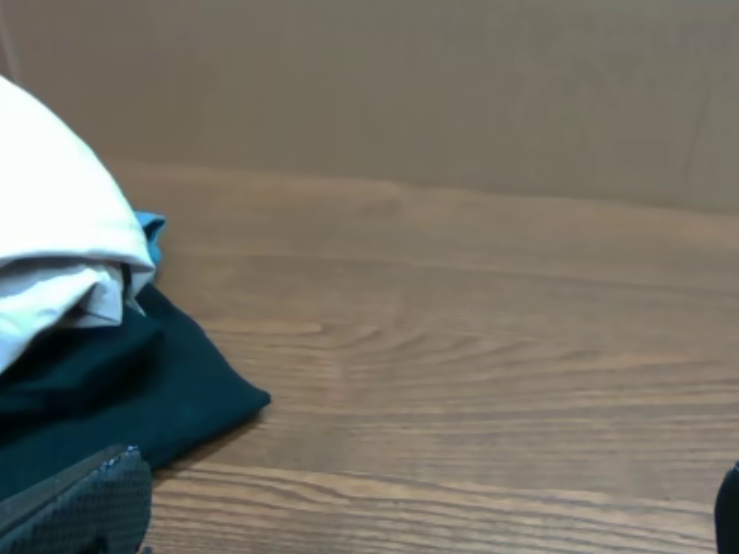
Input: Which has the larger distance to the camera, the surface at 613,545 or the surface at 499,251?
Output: surface at 499,251
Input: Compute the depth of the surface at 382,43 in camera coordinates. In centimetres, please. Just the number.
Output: 55.4
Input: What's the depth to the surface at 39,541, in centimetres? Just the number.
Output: 7.6
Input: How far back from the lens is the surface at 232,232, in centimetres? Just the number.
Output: 51.7
